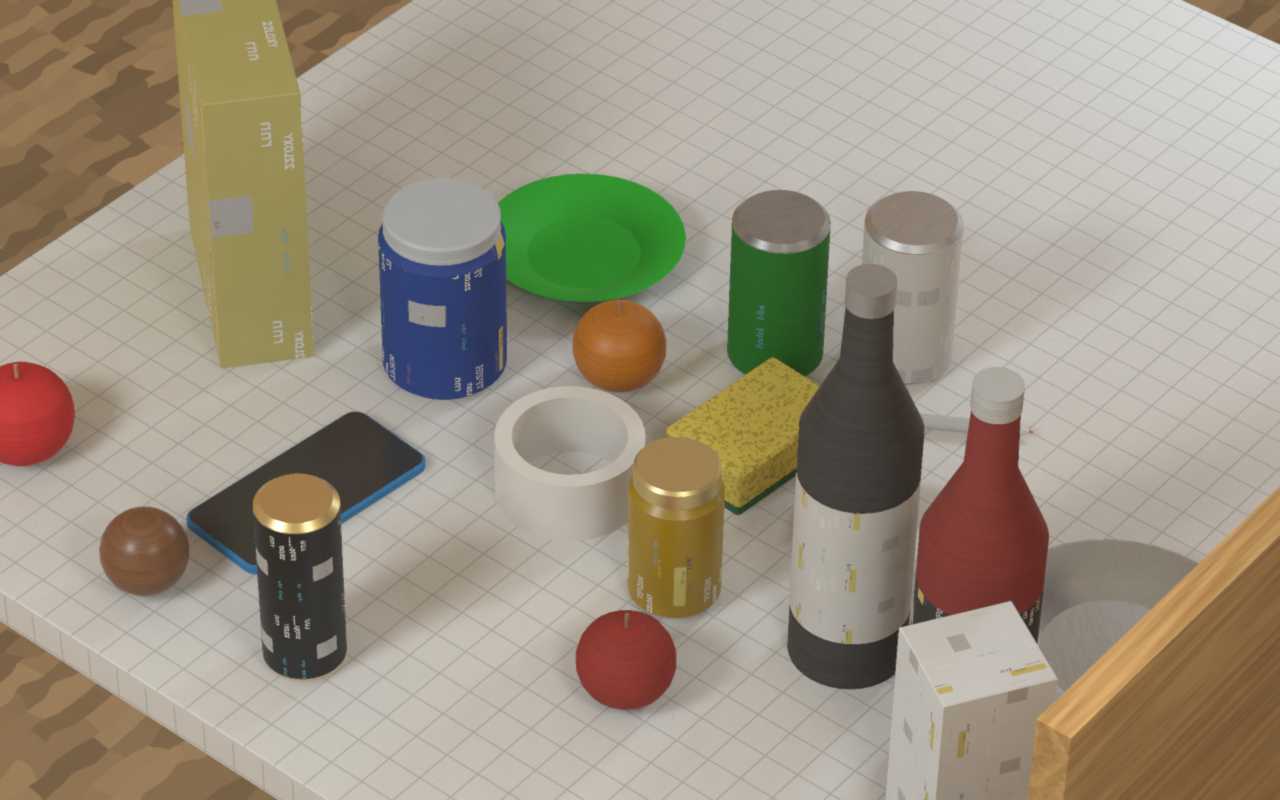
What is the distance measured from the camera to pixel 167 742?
12.145 feet

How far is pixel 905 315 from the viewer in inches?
106.19

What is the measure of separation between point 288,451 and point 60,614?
0.659 feet

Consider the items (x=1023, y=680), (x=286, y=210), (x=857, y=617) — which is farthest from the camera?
(x=286, y=210)

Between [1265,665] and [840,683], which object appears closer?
[1265,665]

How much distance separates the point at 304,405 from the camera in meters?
2.718

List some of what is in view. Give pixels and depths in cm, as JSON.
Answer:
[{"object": "can", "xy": [300, 576], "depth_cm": 245.7}, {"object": "phone", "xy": [325, 454], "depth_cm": 266.9}]

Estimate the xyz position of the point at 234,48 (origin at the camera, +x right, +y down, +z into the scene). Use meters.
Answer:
(-0.266, -0.231, 2.642)

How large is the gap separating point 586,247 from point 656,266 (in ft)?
0.194

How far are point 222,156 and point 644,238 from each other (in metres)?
0.356

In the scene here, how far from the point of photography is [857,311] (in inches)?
92.61

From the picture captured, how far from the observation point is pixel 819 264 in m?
2.683

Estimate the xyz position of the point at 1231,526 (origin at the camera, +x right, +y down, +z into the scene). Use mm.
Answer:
(388, 83, 2641)

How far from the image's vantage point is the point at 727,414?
2.664m

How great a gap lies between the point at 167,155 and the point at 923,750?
221.3cm

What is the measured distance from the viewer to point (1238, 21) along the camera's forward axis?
457.6cm

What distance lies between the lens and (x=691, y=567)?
99.72 inches

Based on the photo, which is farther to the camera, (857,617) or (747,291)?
(747,291)
